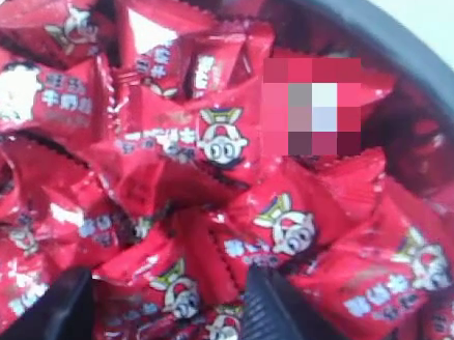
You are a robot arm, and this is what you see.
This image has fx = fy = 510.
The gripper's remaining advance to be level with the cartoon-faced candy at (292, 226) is 1 cm.
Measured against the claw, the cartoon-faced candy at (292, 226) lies right.
